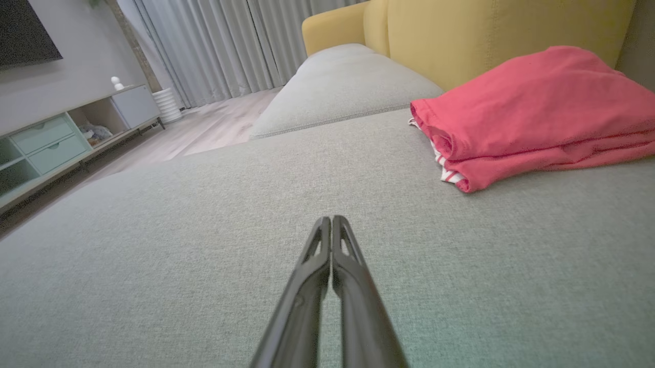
1. what's the gap in depth from the surface at (x=388, y=106) to the surface at (x=126, y=112)
1.72 m.
2. At what distance from the camera does the surface at (x=547, y=187) appear?
0.20 m.
3. Report the depth value at the surface at (x=547, y=253).
0.16 m.
4. Measure the straight-line distance from the surface at (x=126, y=112) to the surface at (x=547, y=187).
3.10 m.
5. Depth of the surface at (x=75, y=61) from the viewer?
2.18 m.
